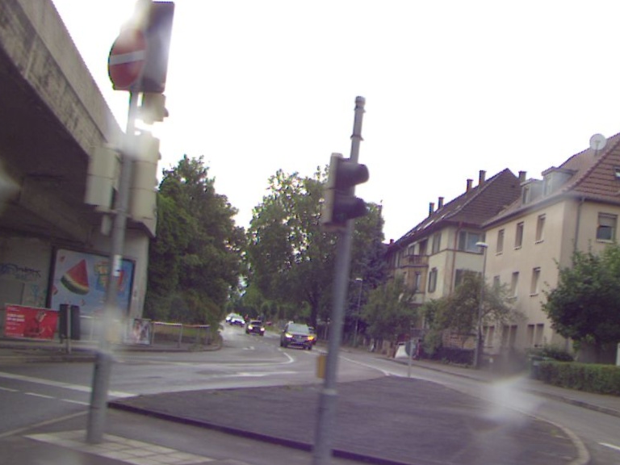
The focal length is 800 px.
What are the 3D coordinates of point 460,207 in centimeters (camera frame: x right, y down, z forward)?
(1259, -199, 6633)

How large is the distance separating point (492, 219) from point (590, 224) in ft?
40.4

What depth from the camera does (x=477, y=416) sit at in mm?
13502

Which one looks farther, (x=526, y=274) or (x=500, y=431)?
(x=526, y=274)

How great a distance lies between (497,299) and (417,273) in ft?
72.6

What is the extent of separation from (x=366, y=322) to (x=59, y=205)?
39.1 m

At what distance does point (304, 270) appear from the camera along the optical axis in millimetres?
80047

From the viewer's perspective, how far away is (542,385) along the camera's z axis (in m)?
30.7

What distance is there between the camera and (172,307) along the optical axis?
42.8 meters

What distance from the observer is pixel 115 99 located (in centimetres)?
802

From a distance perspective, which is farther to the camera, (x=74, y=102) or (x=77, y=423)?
(x=74, y=102)

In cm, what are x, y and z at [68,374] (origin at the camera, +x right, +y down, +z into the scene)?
(-436, 249, 1451)

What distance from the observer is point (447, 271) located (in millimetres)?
60793

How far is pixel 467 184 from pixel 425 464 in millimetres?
64800

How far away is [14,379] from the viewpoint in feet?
42.2

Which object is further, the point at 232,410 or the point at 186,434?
the point at 232,410

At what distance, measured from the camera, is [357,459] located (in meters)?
8.32

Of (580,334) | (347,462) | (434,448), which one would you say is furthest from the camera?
(580,334)

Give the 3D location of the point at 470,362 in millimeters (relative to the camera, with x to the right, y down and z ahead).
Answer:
(8351, 6551, 40605)

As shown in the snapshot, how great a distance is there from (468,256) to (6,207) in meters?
41.9

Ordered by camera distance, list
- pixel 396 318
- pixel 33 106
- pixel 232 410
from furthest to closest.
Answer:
pixel 396 318, pixel 33 106, pixel 232 410

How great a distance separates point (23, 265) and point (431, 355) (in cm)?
2299

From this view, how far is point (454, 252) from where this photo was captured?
6097 cm
